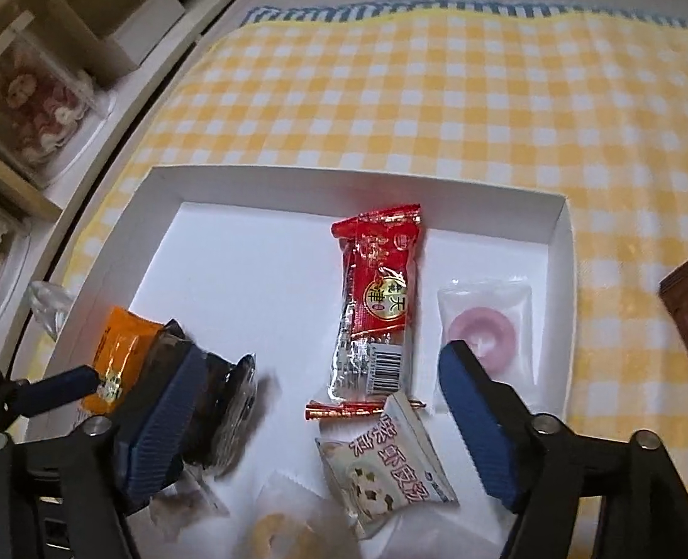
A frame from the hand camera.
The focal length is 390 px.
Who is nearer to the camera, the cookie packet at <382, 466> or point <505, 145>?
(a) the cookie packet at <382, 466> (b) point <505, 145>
a

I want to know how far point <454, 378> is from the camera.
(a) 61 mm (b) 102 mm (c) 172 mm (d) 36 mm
b

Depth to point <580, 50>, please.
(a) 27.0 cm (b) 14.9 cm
a

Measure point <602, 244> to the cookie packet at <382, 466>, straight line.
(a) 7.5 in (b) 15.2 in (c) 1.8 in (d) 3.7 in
a

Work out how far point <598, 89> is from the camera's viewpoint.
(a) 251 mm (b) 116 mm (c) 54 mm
a

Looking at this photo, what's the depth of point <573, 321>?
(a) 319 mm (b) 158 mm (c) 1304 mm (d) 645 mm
b

